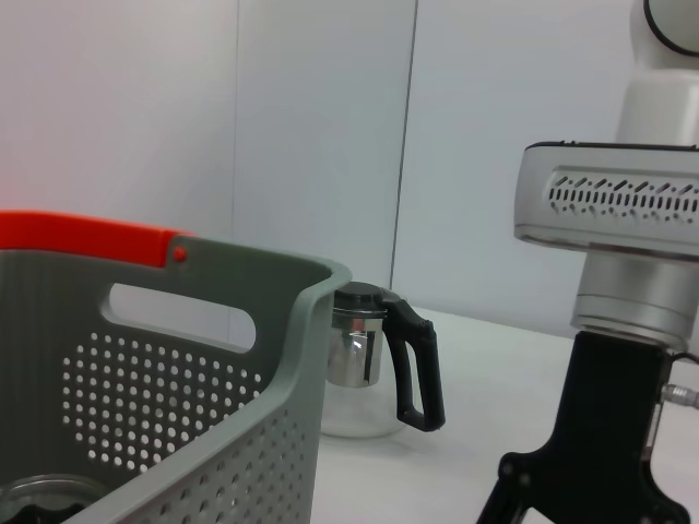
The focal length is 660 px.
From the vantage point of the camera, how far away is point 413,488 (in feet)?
1.661

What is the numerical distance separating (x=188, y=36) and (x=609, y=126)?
54.9cm

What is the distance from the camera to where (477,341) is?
0.861m

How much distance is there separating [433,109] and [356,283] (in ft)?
1.390

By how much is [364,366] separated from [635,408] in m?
0.288

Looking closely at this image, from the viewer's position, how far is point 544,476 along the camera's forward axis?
1.108 ft

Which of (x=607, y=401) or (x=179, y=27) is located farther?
(x=179, y=27)

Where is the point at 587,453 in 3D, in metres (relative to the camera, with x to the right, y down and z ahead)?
(0.118, 0.090, 0.323)

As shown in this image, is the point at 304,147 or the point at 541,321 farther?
the point at 541,321

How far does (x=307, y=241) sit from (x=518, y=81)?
1.182 feet

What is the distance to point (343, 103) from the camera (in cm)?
78.8

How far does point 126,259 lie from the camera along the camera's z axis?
410mm

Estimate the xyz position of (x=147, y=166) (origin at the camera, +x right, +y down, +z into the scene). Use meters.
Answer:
(-0.155, -0.080, 0.533)

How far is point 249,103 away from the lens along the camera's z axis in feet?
2.078

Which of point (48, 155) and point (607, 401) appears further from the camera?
point (48, 155)

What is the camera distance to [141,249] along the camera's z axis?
40.6 centimetres

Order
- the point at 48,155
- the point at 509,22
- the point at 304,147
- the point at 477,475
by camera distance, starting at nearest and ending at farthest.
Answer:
the point at 48,155 → the point at 477,475 → the point at 304,147 → the point at 509,22

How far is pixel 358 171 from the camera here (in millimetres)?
857

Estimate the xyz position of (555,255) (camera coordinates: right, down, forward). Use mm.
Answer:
(288, -15, 906)

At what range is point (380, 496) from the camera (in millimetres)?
493

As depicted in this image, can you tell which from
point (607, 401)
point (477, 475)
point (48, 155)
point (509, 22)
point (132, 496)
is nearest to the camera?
point (132, 496)

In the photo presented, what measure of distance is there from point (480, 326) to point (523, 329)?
67 millimetres

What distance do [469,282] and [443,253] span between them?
0.055 m
